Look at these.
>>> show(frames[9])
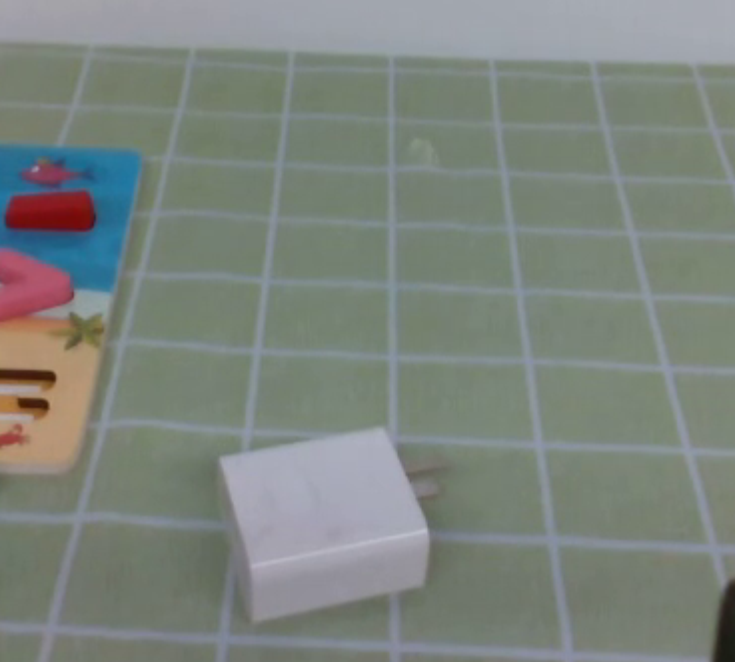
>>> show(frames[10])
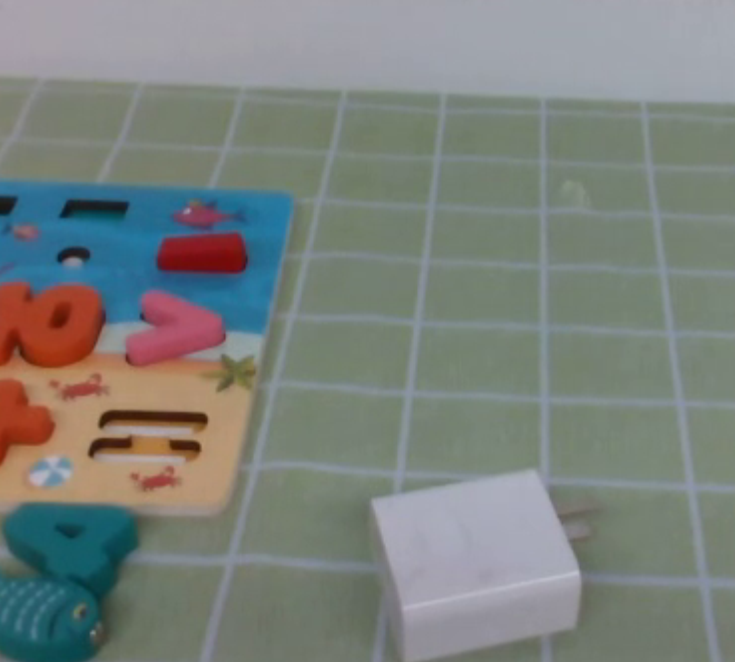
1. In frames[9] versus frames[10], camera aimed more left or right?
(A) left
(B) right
(B) right
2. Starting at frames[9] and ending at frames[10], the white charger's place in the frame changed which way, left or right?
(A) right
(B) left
(A) right
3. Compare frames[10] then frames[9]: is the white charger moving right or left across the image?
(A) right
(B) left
(B) left
